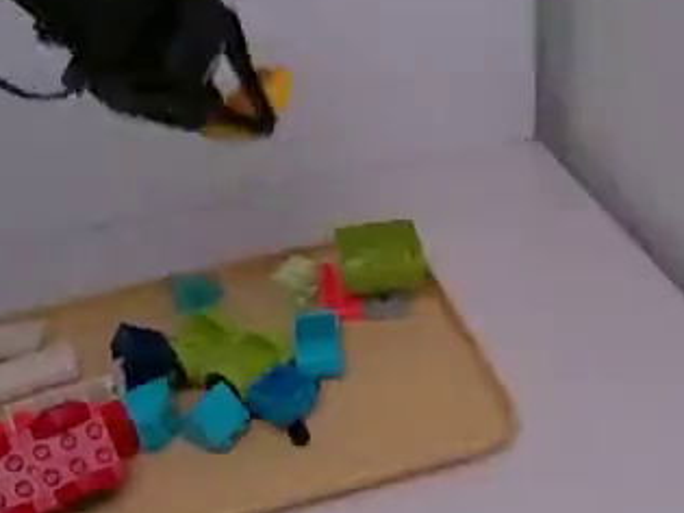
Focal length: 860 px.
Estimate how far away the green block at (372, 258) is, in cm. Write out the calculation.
Real size ≈ 6.1 cm
Opposite edges: (342, 262), (421, 253)
Size in pixels = sqrt((421 - 342)^2 + (262 - 253)^2) = 80 px
Depth = focal length * real size / size in pixels = 860 * 6.1 / 80 = 65.6 cm
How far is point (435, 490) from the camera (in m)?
0.511
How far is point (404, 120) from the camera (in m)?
0.831
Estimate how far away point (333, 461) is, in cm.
53.3
